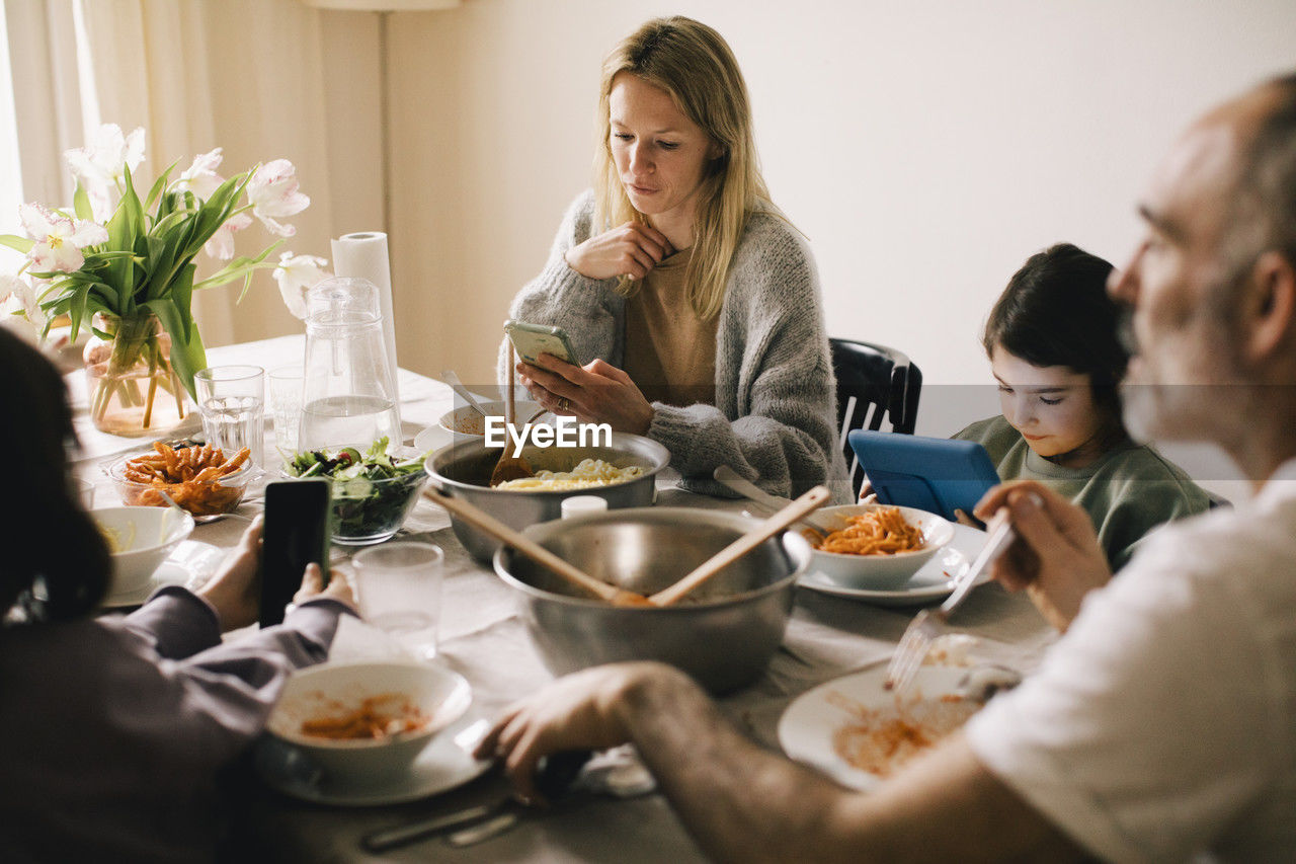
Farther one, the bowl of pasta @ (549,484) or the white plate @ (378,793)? The bowl of pasta
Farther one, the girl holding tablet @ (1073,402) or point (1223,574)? The girl holding tablet @ (1073,402)
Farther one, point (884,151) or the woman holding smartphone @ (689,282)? Point (884,151)
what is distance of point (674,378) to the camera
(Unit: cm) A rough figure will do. 266 centimetres
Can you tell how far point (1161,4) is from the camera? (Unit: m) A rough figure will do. 2.59 metres
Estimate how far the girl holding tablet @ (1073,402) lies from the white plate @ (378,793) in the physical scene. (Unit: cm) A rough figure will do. 115 centimetres
